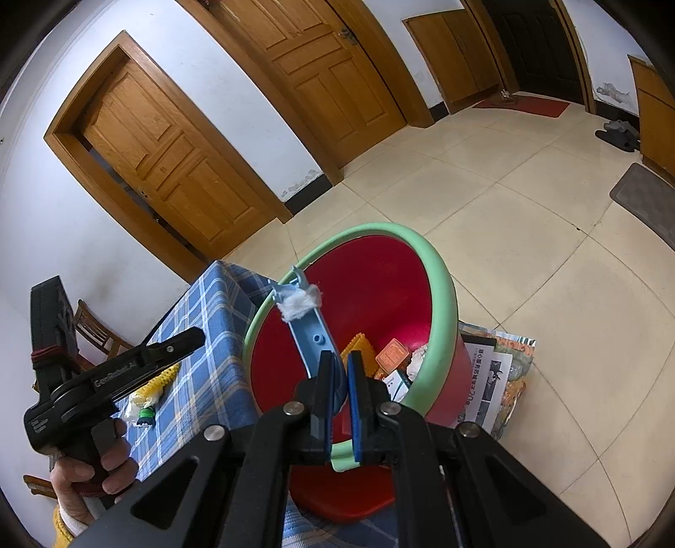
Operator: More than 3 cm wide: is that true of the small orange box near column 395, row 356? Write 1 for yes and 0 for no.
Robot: 1
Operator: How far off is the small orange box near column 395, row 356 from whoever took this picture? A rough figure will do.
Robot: 41 cm
